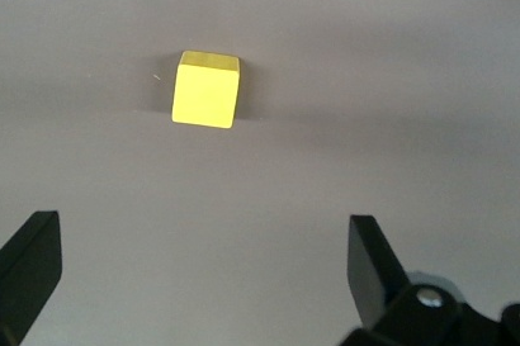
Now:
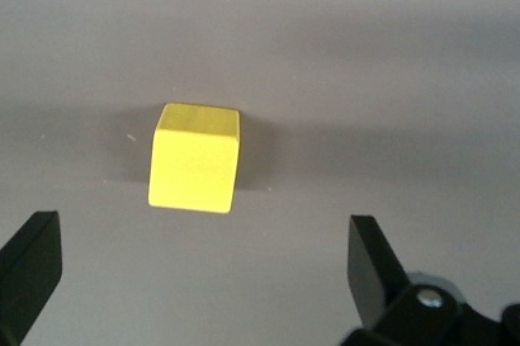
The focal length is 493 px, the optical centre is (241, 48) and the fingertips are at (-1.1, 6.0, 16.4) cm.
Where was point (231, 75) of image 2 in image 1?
[234, 30]
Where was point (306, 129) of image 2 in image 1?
[290, 73]
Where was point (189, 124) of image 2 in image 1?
[203, 63]
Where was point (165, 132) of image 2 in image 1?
[185, 65]
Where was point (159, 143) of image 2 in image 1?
[181, 73]
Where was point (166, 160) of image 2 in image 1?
[185, 88]
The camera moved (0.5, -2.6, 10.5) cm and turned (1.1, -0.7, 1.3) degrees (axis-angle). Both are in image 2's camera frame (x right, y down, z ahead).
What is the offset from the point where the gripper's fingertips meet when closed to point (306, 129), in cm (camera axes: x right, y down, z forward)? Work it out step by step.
Same point in image 1: (290, 73)
Lens distortion: small
Without the rotation = (290, 73) rotated by (-1.1, 0.7, -1.3) degrees = (297, 81)
Parallax in y = 81 - 129 = -48 px
Pixels from centre = 81 - 48 = 33 px
Depth = (focal length * move down - pixels from centre * move ahead) / parallax = (493 * (-2.6) - 33 * 10.5) / (-48) = (-1281.8 - 346.5) / (-48) = -1628.3 / (-48) = 33.9 cm
Right of the camera = (x - centre x) * depth / focal length = (306 - 241) * 33.9 / 493 = 4.5 cm
Down from the camera = (y - centre y) * depth / focal length = (129 - 48) * 33.9 / 493 = 5.6 cm
From the fingertips = (right, down, depth) - fingertips = (4.5, 5.6, 33.9) - (-1.1, 6.0, 16.4) = (5.6, -0.4, 17.5) cm
Between the fingers? no
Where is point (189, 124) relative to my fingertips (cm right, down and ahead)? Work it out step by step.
Same point in image 1: (203, 63)
Lens distortion: small
Without the rotation = (203, 63) rotated by (-1.1, 0.7, -1.3) degrees = (209, 73)
Parallax in y = 73 - 124 = -51 px
Pixels from centre = 73 - 48 = 25 px
Depth = (focal length * move down - pixels from centre * move ahead) / parallax = (493 * (-2.6) - 25 * 10.5) / (-51) = (-1281.8 - 262.5) / (-51) = -1544.3 / (-51) = 30.3 cm
Right of the camera = (x - centre x) * depth / focal length = (189 - 241) * 30.3 / 493 = -3.2 cm
Down from the camera = (y - centre y) * depth / focal length = (124 - 48) * 30.3 / 493 = 4.7 cm
From the fingertips = (right, down, depth) - fingertips = (-3.2, 4.7, 30.3) - (-1.1, 6.0, 16.4) = (-2.1, -1.3, 13.9) cm
Between the fingers? no
